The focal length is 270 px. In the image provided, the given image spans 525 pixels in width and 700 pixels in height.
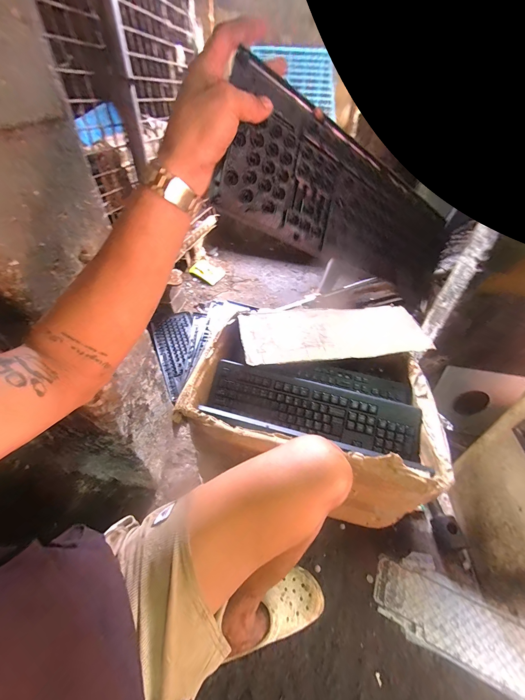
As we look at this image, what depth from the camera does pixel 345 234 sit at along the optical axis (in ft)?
1.187

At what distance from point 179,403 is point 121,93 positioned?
2.806ft

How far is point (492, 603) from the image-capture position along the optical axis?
60.0 centimetres

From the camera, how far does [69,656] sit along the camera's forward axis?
20.9cm

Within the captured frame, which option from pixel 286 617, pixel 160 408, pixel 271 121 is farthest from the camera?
pixel 160 408

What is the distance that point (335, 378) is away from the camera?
2.137 feet

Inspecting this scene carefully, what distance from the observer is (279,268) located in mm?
1504

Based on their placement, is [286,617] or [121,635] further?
[286,617]

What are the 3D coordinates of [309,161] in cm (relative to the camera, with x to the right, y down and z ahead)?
(5.4, -21.7, 31.2)

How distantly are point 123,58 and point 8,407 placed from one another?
2.980 ft

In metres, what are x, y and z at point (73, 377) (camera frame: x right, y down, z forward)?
(-0.192, 0.028, 0.274)

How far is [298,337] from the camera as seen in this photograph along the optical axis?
643 millimetres

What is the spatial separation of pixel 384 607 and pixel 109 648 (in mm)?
604

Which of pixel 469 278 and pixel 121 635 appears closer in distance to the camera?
pixel 121 635

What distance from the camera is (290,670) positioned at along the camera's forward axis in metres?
0.533

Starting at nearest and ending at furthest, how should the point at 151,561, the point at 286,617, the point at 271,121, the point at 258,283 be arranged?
the point at 271,121 < the point at 151,561 < the point at 286,617 < the point at 258,283

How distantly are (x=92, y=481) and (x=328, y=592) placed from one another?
65.4 cm

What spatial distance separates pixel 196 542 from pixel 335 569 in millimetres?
460

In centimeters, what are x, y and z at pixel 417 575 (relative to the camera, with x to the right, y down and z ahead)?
(36.2, 52.9, 63.5)

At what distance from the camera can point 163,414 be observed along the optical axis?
72.9 centimetres

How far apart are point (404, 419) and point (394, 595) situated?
0.414 m

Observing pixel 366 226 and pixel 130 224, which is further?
pixel 366 226

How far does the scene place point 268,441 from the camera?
18.83 inches
